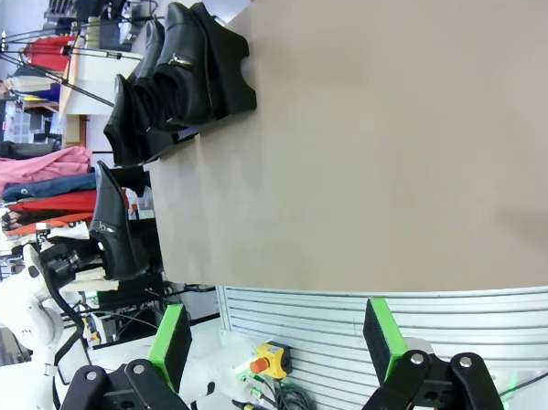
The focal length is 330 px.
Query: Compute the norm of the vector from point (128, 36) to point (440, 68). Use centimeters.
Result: ~410.1 centimeters
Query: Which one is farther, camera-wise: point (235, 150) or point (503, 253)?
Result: point (235, 150)
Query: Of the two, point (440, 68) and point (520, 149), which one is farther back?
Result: point (440, 68)
